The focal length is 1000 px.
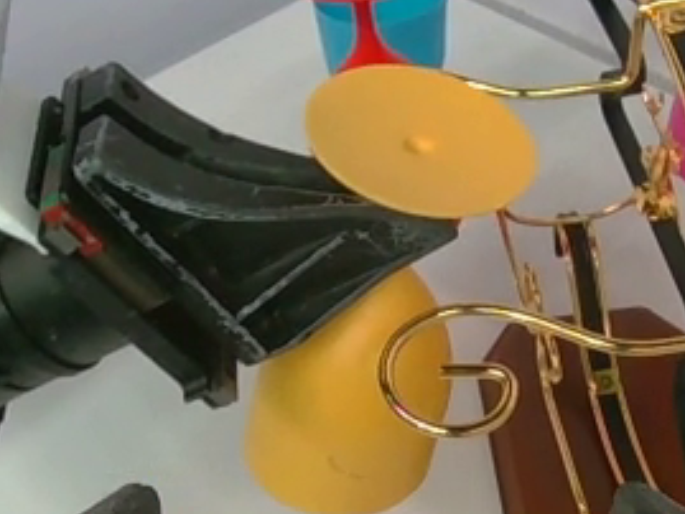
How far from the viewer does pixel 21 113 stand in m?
0.304

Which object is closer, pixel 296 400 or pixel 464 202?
pixel 464 202

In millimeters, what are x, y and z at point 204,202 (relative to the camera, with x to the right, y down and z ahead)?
(-41, -16, 308)

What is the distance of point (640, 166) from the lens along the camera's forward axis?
42.9 cm

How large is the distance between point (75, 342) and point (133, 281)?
0.130ft

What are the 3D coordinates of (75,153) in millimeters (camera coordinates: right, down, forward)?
(-78, -29, 301)

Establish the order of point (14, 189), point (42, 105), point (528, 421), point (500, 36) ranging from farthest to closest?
1. point (500, 36)
2. point (528, 421)
3. point (42, 105)
4. point (14, 189)

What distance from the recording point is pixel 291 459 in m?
0.383

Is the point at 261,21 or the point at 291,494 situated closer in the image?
the point at 291,494

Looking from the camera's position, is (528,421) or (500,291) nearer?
(528,421)

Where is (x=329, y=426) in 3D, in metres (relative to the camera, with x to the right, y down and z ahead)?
(-0.005, 0.064, 0.370)

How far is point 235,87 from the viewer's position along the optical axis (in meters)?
0.886

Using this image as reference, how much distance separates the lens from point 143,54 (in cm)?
97.8

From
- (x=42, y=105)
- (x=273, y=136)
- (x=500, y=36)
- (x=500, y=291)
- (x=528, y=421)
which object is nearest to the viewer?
(x=42, y=105)

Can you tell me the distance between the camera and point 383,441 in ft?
1.238

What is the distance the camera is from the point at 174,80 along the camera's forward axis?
2.974ft

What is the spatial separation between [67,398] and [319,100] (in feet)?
1.277

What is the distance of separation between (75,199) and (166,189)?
0.027 meters

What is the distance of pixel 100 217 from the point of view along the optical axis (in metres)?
0.296

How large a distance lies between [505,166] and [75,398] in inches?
16.35

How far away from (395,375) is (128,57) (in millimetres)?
684

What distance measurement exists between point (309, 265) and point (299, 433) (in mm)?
76

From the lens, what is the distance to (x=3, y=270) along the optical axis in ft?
1.073
